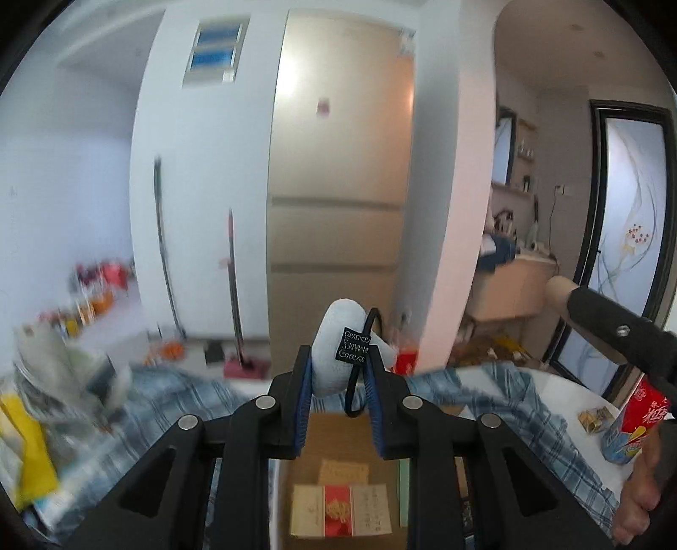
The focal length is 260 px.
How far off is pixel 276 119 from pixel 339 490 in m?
0.98

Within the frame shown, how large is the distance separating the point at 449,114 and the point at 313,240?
2.997 ft

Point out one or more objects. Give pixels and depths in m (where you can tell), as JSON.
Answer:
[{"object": "red snack bag", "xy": [638, 415]}, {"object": "open cardboard box", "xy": [338, 435], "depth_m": 0.298}, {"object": "small white soft pouch", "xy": [336, 338], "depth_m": 0.110}]

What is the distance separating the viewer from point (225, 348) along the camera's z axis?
1.56 meters

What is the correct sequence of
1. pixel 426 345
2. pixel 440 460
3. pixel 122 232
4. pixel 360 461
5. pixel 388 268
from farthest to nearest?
pixel 122 232 > pixel 426 345 > pixel 388 268 > pixel 360 461 > pixel 440 460

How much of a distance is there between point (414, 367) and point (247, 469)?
1.49 m

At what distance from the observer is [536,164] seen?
1483 mm

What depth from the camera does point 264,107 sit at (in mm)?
1130

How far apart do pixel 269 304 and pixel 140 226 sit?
1.05m

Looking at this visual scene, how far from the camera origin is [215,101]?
1052 mm

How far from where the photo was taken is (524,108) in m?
1.29

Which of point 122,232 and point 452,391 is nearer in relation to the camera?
point 452,391

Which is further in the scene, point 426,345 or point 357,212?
point 426,345

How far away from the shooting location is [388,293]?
1.09 m

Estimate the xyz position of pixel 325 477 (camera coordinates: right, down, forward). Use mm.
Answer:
(-14, 204, 221)

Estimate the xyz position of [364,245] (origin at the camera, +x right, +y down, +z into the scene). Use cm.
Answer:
(10.2, -15.5, 99.2)

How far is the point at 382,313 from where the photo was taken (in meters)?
1.12

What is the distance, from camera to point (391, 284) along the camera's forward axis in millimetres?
1071
